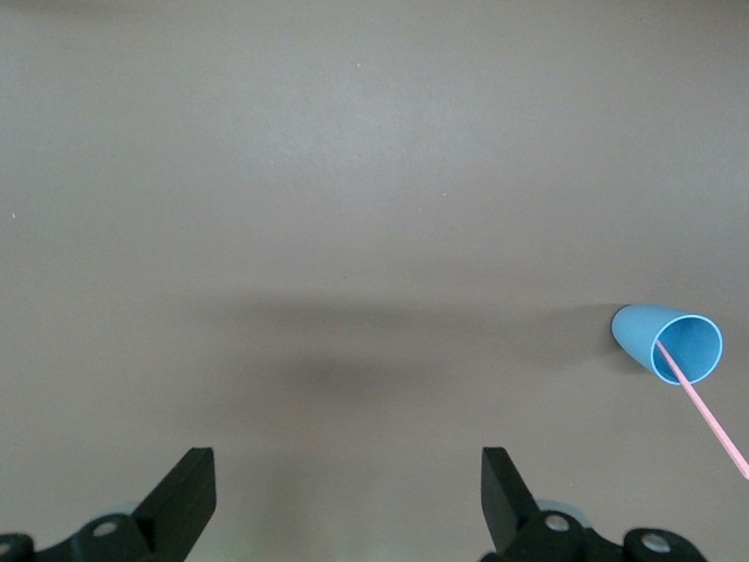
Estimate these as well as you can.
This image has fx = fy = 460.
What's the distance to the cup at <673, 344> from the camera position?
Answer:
Somewhere near 53.4 centimeters.
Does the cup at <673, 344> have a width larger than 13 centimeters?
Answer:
No.
